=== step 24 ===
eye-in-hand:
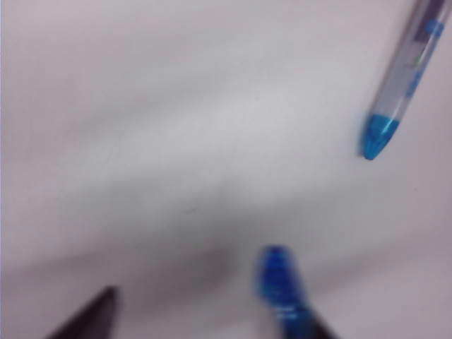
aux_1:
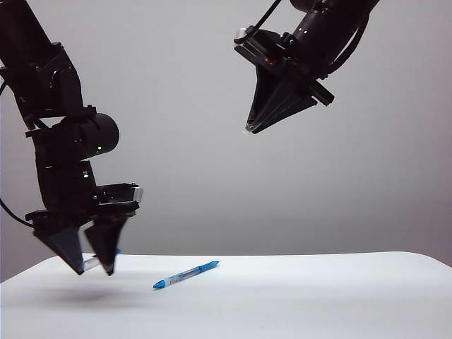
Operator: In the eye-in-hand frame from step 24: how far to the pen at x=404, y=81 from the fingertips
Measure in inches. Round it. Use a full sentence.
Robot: The straight-line distance between the gripper tips and the pen at x=404, y=81 is 4 inches.
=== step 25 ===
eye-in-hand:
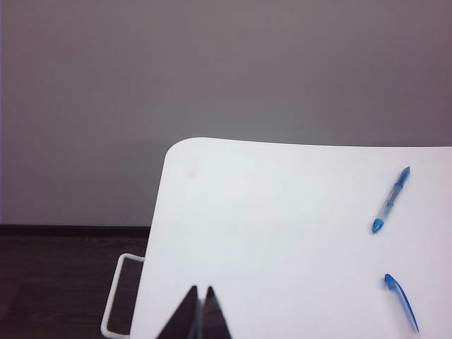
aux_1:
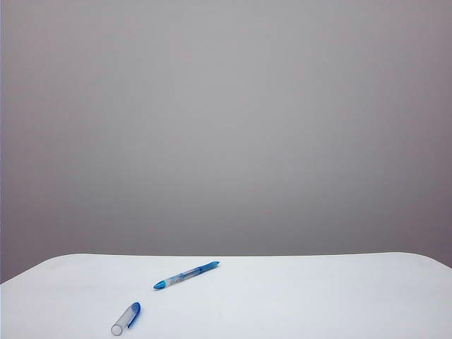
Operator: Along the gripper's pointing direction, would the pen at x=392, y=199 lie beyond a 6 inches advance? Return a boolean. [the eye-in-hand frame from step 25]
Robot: True
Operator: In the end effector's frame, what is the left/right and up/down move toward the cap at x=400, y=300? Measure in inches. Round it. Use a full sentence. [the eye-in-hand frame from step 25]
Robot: The end effector points straight at the cap at x=400, y=300 after shifting 6 inches to the right and 6 inches down.
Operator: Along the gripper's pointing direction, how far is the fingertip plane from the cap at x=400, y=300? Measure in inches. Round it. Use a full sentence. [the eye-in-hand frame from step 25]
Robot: The cap at x=400, y=300 lies ahead of the gripper tips, along the gripper axis, by 5 inches.
